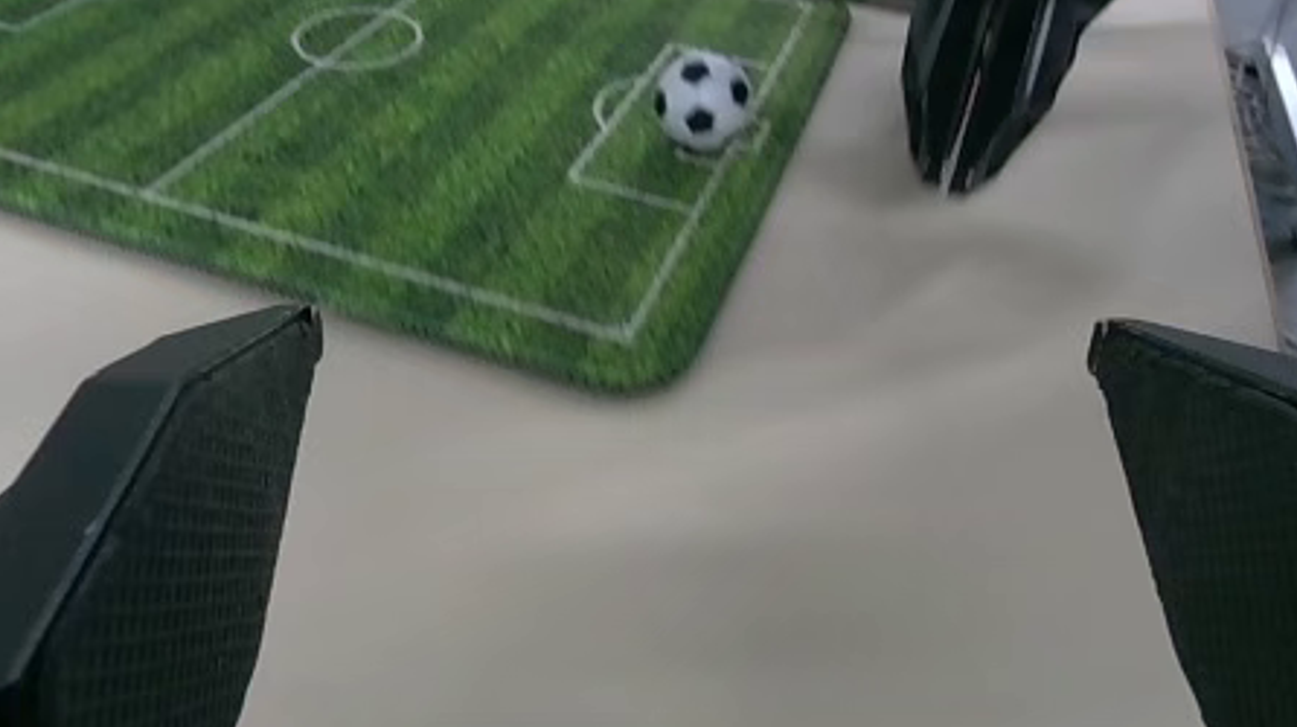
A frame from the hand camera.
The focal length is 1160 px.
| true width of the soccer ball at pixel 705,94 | 0.023m |
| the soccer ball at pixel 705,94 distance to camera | 0.263m |
